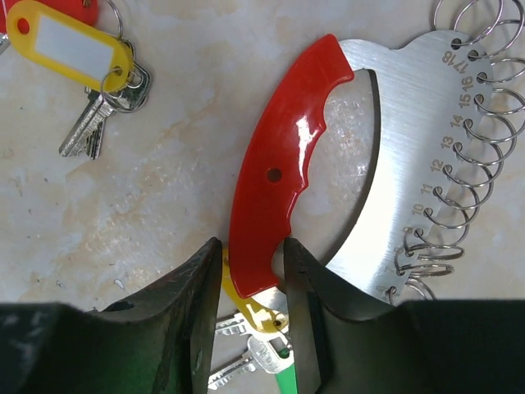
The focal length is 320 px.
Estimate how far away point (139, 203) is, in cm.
14.8
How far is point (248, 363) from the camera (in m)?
0.17
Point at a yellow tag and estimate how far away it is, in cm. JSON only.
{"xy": [46, 36], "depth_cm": 12.3}
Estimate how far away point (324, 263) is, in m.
0.15
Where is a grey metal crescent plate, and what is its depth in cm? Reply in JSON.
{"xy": [429, 85], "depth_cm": 13.3}
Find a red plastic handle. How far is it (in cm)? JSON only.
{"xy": [272, 180], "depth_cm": 13.9}
